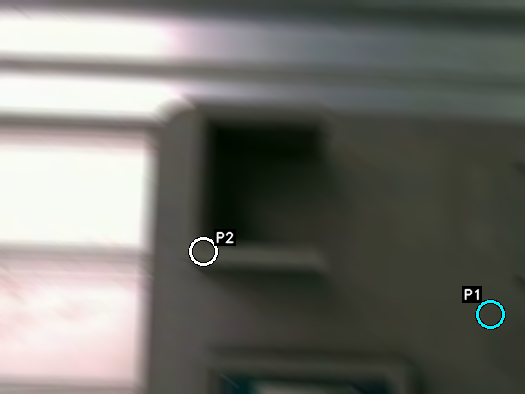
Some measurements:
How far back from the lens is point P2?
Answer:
14.8 centimeters
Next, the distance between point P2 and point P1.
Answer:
9.0 centimeters
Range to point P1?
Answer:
18.3 centimeters
